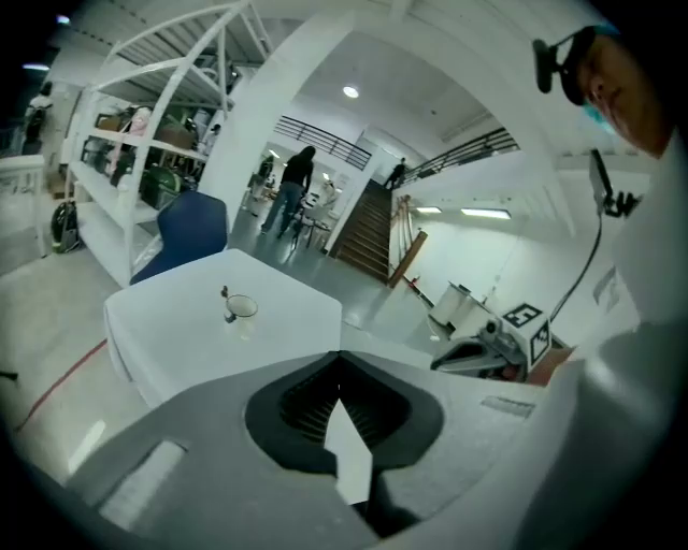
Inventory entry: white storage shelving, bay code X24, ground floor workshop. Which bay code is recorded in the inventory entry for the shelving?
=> X24
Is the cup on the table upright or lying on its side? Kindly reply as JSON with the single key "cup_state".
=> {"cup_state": "upright"}
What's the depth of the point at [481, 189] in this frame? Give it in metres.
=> Approximately 2.39 meters
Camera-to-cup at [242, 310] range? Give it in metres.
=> Approximately 0.34 meters
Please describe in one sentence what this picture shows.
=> A wide-angle view from a gripper shows an indoor workspace with a cloth-covered table, a blue chair, white storage shelves, a staircase and several people.
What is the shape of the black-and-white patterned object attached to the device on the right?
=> It is a cube.
